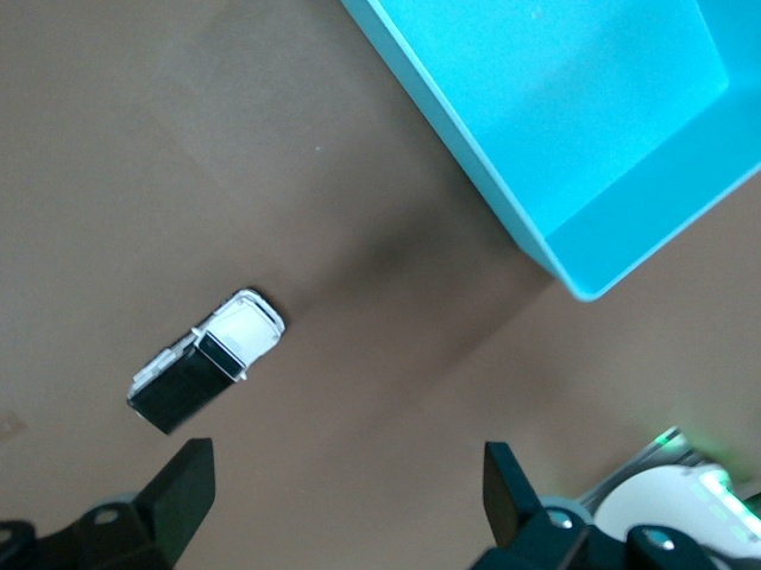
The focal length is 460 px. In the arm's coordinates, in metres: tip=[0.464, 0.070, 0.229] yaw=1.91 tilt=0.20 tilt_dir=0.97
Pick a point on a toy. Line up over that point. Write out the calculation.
Toy: pixel (209, 360)
Going straight down, the gripper lands at: (333, 282)
Gap right in the picture ~ -0.095 m
Gap up in the picture ~ -0.044 m
Picture right, in the arm's axes = (cos(yaw), sin(yaw)) = (cos(1.91), sin(1.91)) = (-0.333, 0.943)
Picture up, in the arm's axes = (-sin(yaw), cos(yaw)) = (-0.943, -0.333)
Move = gap right * picture right + gap up * picture up = -0.095 * (-0.333, 0.943) + (-0.044) * (-0.943, -0.333) = (0.073, -0.075) m
Goal = tip + move = (0.464, 0.070) + (0.073, -0.075) = (0.537, -0.005) m
Distance to move = sqrt(0.073**2 + (-0.075)**2) = 0.105 m
Lined up before the move (within 0.02 m)? 0.105 >= 0.02, so no
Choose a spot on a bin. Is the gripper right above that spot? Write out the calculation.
Bin: pixel (571, 249)
Going straight down, the gripper lands at: (333, 282)
Gap right in the picture ~ 0.186 m
Gap up in the picture ~ 0.030 m
Picture right, in the arm's axes = (cos(yaw), sin(yaw)) = (cos(1.91), sin(1.91)) = (-0.333, 0.943)
Picture up, in the arm's axes = (-sin(yaw), cos(yaw)) = (-0.943, -0.333)
Move = gap right * picture right + gap up * picture up = 0.186 * (-0.333, 0.943) + 0.030 * (-0.943, -0.333) = (-0.090, 0.165) m
Goal = tip + move = (0.464, 0.070) + (-0.090, 0.165) = (0.374, 0.235) m
Distance to move = sqrt((-0.090)**2 + 0.165**2) = 0.188 m
Lined up (within 0.02 m)? 0.188 >= 0.02, so no
